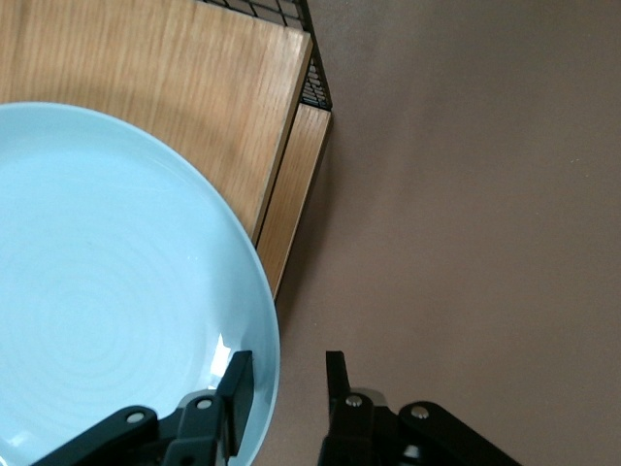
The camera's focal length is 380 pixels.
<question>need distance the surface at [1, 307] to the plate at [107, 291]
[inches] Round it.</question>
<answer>~2 in.</answer>
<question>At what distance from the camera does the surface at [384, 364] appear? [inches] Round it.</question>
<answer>~13 in.</answer>
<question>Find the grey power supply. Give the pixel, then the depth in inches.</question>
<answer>No grey power supply visible.</answer>
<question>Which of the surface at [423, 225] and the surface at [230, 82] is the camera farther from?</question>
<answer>The surface at [423, 225].</answer>
